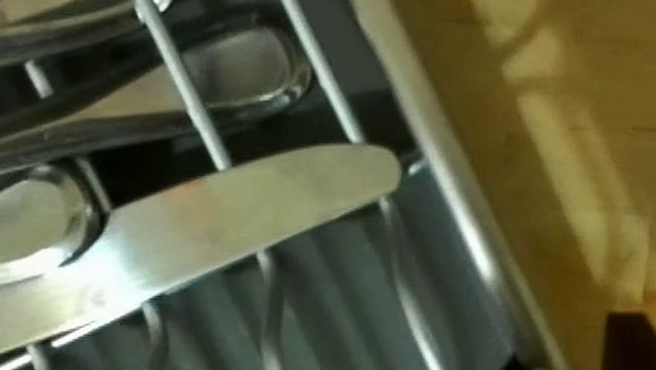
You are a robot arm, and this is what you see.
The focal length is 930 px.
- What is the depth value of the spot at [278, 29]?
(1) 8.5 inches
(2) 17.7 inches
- (1) 8.5 inches
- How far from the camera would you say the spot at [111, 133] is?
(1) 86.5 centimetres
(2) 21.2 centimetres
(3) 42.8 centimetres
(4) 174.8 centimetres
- (2) 21.2 centimetres
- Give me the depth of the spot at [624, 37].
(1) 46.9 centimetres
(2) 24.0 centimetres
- (2) 24.0 centimetres
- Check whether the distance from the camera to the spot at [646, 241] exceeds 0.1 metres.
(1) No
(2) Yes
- (2) Yes
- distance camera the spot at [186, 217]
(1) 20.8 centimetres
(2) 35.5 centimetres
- (1) 20.8 centimetres
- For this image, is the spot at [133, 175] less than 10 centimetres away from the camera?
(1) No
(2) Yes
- (1) No
